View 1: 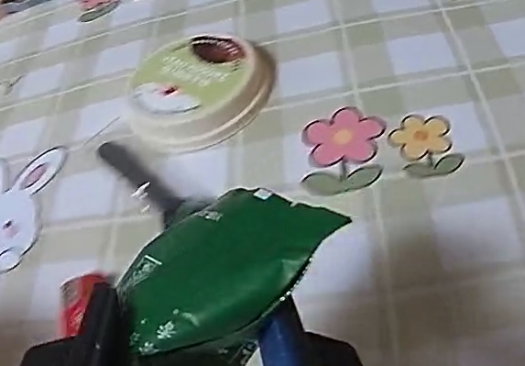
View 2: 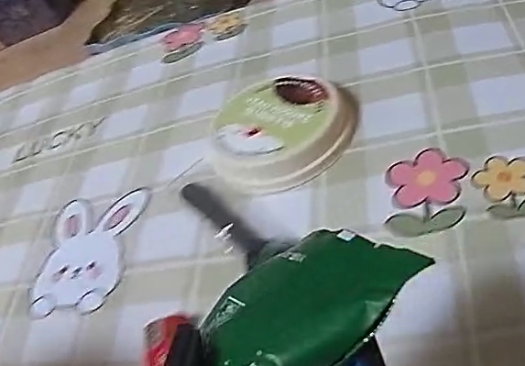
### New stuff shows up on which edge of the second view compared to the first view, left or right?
left

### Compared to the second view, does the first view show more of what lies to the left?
no

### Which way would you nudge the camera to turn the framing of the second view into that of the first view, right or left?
right

